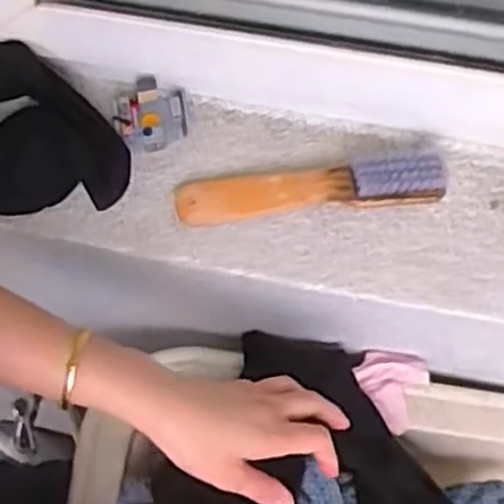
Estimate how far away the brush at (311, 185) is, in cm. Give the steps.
Edge pixels: (175, 207), (447, 175)
Real span across the line of sight ≈ 21.0 cm
Span in the image = √((447 − 175)² + (207 − 175)²) = 274 px
Focal length ≈ 810 px
Distance from the camera = focal length × real span ÷ span in the image = 810 × 21.0 ÷ 274 = 62.1 cm
